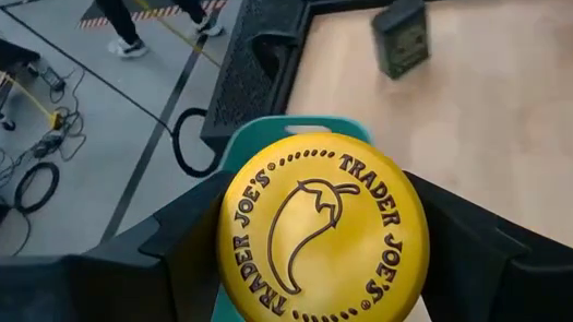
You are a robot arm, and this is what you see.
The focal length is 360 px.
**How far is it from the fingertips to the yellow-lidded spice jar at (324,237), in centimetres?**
3.6

